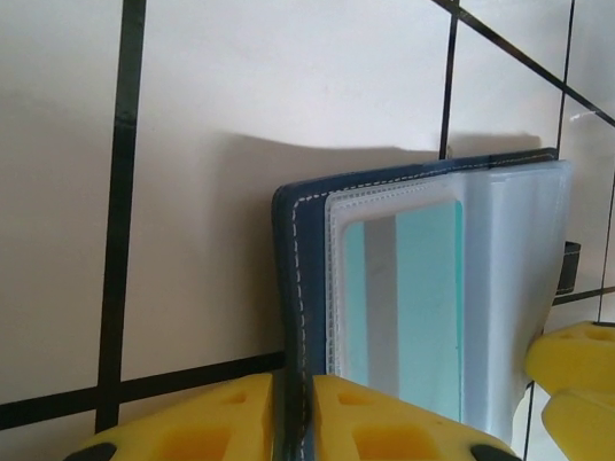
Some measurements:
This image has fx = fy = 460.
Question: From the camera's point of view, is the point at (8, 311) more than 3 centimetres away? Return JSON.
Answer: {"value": true}

